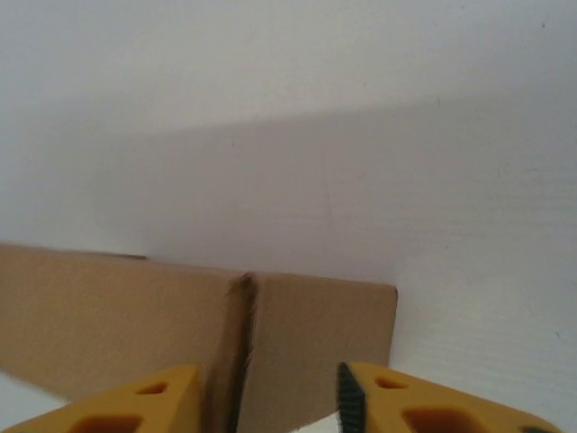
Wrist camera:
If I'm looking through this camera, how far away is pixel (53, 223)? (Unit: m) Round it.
0.30 m
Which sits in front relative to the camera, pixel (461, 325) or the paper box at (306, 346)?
The paper box at (306, 346)
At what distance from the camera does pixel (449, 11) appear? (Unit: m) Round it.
0.18 m
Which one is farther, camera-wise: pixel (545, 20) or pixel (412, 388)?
Pixel (545, 20)
